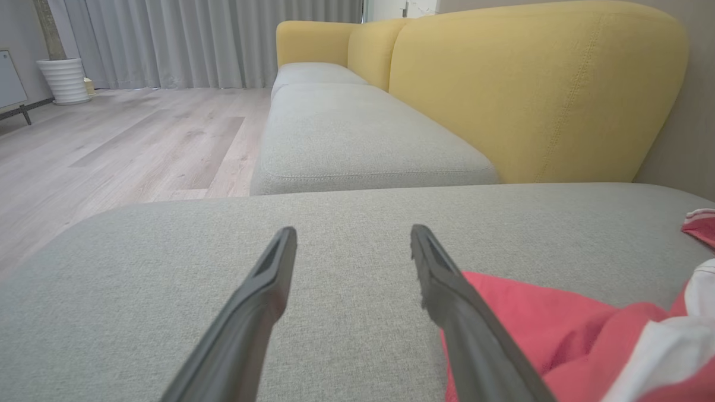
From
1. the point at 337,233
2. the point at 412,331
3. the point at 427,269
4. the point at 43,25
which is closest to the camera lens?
the point at 427,269

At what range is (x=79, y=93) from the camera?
246.9cm

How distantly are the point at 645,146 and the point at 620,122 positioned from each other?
132 millimetres

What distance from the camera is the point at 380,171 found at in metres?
0.608

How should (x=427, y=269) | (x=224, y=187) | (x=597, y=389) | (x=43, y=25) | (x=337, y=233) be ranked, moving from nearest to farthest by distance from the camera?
(x=427, y=269) < (x=597, y=389) < (x=337, y=233) < (x=224, y=187) < (x=43, y=25)

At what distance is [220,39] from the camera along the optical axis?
3.128m

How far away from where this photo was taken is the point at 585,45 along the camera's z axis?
1.769 ft

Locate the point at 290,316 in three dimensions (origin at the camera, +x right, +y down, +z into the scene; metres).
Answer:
(-0.054, 0.093, 0.229)

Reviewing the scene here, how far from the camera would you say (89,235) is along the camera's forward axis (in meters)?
0.330

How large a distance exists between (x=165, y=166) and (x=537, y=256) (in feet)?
5.155

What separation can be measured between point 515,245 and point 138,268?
392 millimetres

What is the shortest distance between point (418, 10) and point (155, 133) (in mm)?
1870

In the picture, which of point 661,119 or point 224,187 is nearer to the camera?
point 661,119

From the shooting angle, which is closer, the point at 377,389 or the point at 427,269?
the point at 427,269

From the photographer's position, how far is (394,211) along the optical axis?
38.4 centimetres

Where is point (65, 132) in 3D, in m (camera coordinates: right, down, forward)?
(-1.884, -0.444, 1.763)

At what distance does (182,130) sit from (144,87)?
78.28 inches

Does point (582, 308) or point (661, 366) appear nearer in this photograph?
point (661, 366)

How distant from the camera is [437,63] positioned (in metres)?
1.028

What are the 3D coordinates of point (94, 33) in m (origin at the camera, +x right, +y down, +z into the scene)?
(-2.727, -1.747, 2.852)

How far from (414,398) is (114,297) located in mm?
262

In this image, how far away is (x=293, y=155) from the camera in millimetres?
624

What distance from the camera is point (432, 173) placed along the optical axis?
0.627 metres
